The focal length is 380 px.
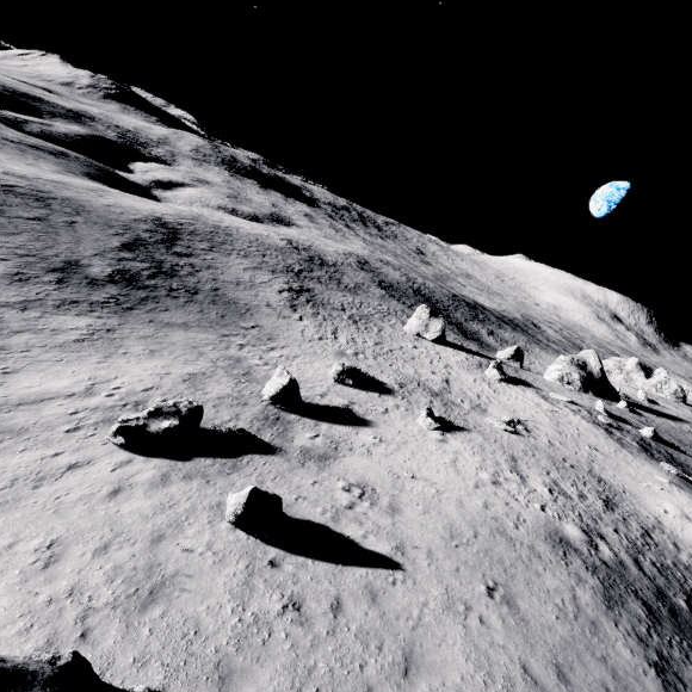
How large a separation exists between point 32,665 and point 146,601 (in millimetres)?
3871

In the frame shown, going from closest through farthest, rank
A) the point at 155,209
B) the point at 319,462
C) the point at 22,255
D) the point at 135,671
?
1. the point at 135,671
2. the point at 319,462
3. the point at 22,255
4. the point at 155,209

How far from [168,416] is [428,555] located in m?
10.9

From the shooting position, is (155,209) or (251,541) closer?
(251,541)

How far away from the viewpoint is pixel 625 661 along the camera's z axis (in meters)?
10.6

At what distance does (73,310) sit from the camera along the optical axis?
90.4 feet

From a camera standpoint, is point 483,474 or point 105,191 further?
point 105,191

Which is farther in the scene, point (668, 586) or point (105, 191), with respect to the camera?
point (105, 191)

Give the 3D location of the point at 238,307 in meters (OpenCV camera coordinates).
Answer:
(-11.63, -4.21, 41.83)

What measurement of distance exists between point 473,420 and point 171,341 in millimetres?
23627

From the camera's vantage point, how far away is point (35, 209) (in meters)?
41.0

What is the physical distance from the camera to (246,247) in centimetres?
6335

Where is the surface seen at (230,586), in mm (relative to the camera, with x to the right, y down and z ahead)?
(-2735, 5749, 9338)

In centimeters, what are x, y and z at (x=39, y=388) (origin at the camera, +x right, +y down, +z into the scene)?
(-1331, 184, 1722)

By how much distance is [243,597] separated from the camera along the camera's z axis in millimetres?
9114

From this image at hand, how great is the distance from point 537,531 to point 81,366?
23298mm

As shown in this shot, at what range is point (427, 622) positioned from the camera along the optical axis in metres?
9.73

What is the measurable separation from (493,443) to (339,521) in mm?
16383

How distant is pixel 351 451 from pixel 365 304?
4637 centimetres

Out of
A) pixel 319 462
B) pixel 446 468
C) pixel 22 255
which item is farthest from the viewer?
pixel 22 255

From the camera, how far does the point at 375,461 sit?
18.5 metres

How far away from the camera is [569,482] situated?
22.4 metres

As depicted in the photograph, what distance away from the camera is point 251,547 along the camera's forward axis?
10.8 m
